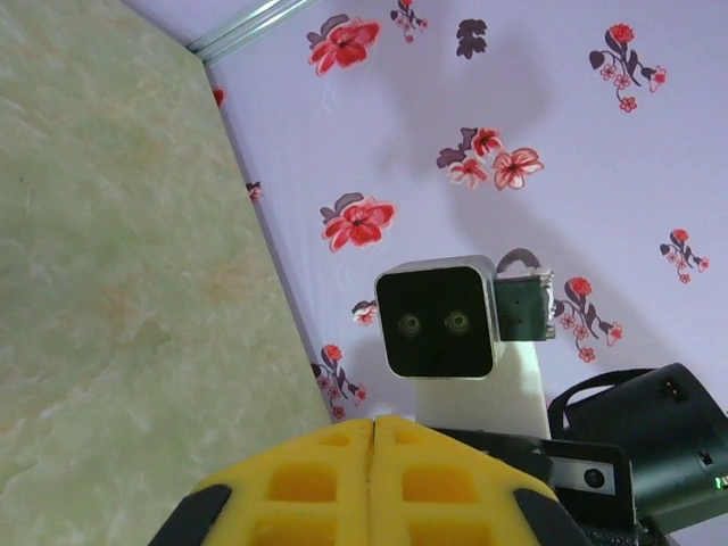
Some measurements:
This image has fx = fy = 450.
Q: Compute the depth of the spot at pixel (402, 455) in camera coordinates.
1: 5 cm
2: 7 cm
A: 2
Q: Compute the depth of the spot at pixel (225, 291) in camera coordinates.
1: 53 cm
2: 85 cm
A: 1
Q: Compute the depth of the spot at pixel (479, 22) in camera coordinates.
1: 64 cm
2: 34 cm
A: 1
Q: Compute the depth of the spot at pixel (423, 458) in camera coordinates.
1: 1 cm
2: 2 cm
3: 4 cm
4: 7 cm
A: 4
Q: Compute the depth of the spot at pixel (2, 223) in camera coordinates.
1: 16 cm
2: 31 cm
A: 2
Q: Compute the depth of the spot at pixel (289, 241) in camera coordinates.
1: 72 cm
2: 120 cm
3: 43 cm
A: 1
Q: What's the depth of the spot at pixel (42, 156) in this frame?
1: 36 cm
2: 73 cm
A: 1
